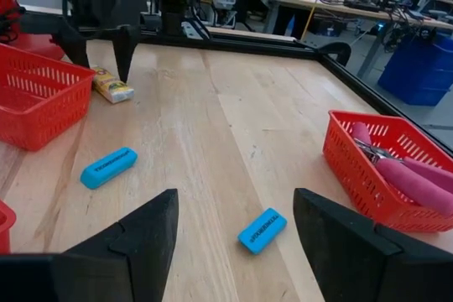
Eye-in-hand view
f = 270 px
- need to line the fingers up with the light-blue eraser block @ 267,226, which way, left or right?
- Right.
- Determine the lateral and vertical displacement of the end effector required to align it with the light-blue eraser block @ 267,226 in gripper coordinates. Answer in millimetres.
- Right by 41 millimetres and down by 93 millimetres.
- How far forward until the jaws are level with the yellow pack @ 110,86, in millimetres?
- 291 millimetres.
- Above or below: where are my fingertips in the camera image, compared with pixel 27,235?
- Above.
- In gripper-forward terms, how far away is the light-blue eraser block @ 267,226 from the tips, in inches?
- 4.3 inches.
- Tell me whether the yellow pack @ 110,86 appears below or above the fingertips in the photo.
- Above.
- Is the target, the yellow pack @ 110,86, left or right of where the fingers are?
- Left.
